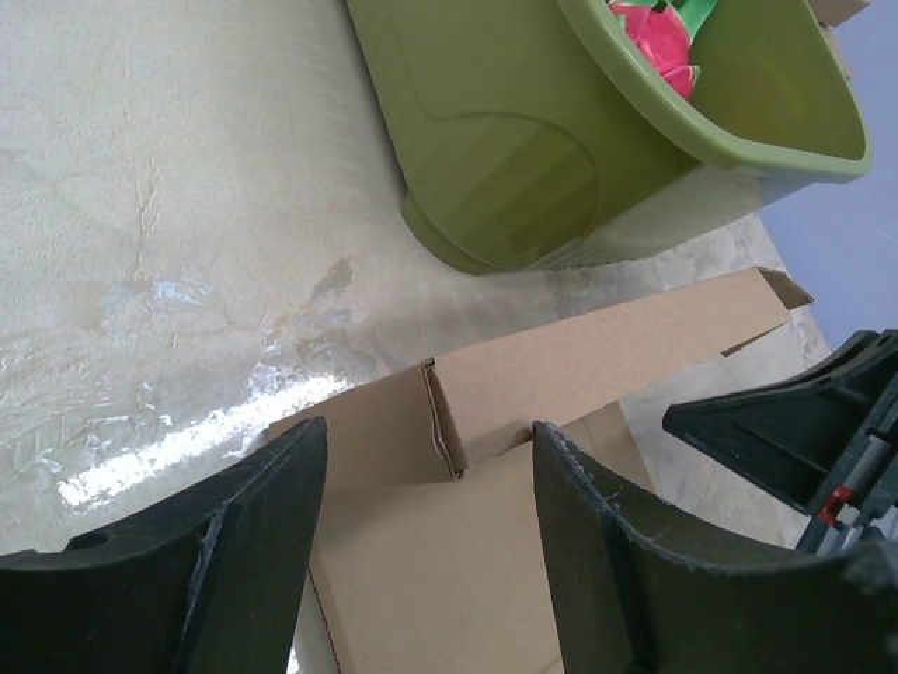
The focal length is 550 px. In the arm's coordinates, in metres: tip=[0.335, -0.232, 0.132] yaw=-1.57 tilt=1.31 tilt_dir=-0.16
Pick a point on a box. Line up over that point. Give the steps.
Box: pixel (428, 572)
Spot straight below the gripper: (427, 431)
Gap right in the picture ~ 0.069 m
Gap up in the picture ~ -0.031 m
Picture right, in the arm's axes = (cos(yaw), sin(yaw)) = (cos(-1.57), sin(-1.57)) = (0.001, -1.000)
Picture up, in the arm's axes = (-sin(yaw), cos(yaw)) = (1.000, 0.001)
Move = gap right * picture right + gap up * picture up = 0.069 * (0.001, -1.000) + (-0.031) * (1.000, 0.001) = (-0.031, -0.069) m
Target = tip + move = (0.335, -0.232) + (-0.031, -0.069) = (0.304, -0.301) m
Distance to move = sqrt((-0.031)**2 + (-0.069)**2) = 0.076 m
Already lined up (within 0.02 m)? 0.076 >= 0.02, so no
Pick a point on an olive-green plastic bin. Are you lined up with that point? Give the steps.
Olive-green plastic bin: pixel (550, 153)
Spot straight below the gripper: (427, 431)
Gap right in the picture ~ 0.059 m
Gap up in the picture ~ 0.132 m
Picture right, in the arm's axes = (cos(yaw), sin(yaw)) = (cos(-1.57), sin(-1.57)) = (0.001, -1.000)
Picture up, in the arm's axes = (-sin(yaw), cos(yaw)) = (1.000, 0.001)
Move = gap right * picture right + gap up * picture up = 0.059 * (0.001, -1.000) + 0.132 * (1.000, 0.001) = (0.132, -0.059) m
Target = tip + move = (0.335, -0.232) + (0.132, -0.059) = (0.467, -0.291) m
Distance to move = sqrt(0.132**2 + (-0.059)**2) = 0.145 m
Lined up (within 0.02 m)? 0.145 >= 0.02, so no
